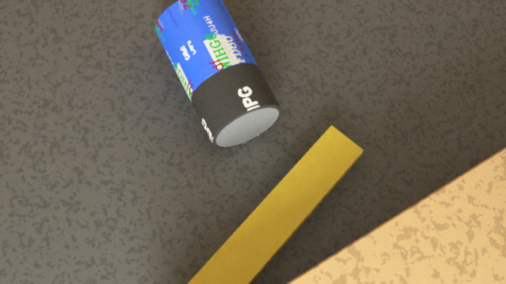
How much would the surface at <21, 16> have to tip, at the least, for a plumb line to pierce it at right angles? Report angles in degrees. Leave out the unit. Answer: 0
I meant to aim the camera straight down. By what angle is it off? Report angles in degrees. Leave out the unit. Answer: 27
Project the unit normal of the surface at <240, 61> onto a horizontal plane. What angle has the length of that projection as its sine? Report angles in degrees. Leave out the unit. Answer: 20
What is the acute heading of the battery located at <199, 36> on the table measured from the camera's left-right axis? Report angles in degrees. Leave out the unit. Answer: 64
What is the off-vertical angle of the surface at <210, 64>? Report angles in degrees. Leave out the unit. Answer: 66
